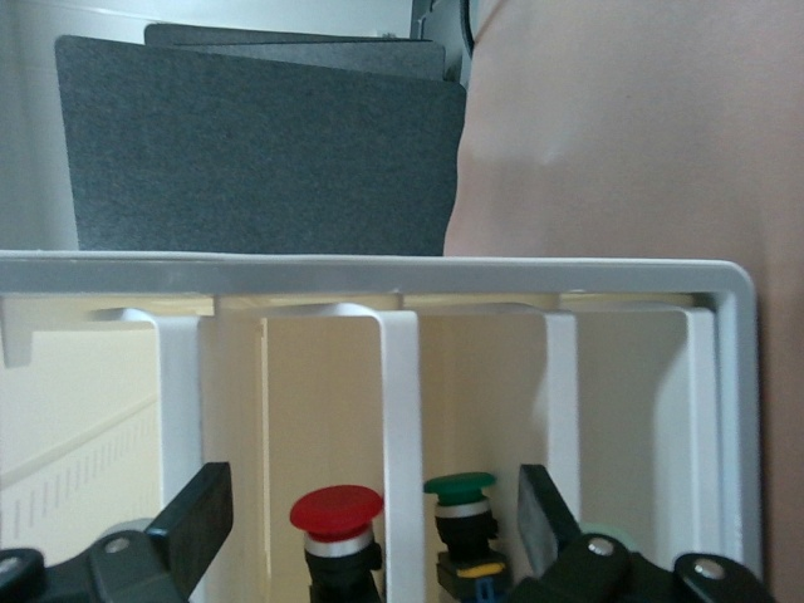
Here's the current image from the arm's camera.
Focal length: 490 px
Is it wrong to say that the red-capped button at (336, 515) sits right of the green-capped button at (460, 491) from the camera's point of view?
Yes.
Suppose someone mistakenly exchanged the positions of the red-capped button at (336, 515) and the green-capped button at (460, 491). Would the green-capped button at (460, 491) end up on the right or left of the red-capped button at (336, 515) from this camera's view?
Left.
